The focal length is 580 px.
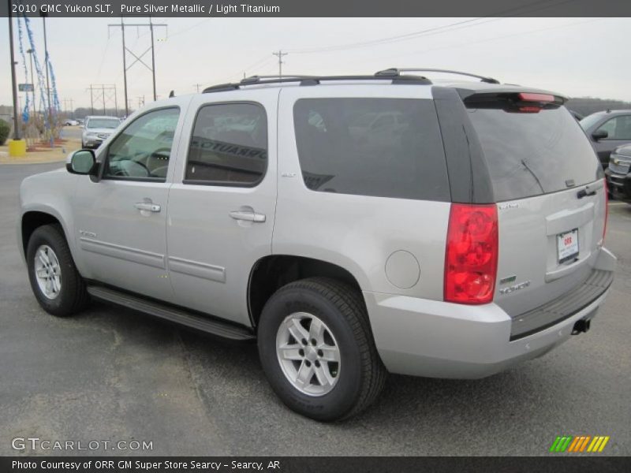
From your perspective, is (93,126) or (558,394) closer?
(558,394)

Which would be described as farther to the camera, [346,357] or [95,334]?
[95,334]

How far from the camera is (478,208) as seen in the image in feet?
8.97

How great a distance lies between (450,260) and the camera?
275 centimetres

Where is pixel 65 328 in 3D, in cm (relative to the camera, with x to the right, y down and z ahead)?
(-207, 76, 482)

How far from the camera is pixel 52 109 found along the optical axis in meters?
39.6

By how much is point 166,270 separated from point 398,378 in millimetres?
1745

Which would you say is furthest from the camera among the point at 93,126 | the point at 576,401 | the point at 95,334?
the point at 93,126

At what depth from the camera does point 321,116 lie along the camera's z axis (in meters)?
3.33

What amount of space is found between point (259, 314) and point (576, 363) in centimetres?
229

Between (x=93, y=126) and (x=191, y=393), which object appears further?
(x=93, y=126)

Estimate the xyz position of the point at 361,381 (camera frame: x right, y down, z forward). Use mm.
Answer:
(243, 765, 3057)

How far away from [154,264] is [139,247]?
8.0 inches

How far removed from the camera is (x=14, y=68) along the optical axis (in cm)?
2484

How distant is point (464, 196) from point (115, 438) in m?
2.23

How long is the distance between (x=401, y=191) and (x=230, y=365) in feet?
6.37

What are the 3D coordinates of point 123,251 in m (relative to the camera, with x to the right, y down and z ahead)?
(-1.42, 0.11, 4.30)

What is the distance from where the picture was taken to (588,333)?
471 centimetres

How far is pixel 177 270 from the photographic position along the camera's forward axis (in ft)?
12.9

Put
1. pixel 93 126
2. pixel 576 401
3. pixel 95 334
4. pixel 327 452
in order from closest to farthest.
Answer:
pixel 327 452 < pixel 576 401 < pixel 95 334 < pixel 93 126

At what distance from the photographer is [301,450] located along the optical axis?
3035mm

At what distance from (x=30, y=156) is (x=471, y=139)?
28548mm

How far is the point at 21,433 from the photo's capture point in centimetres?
317
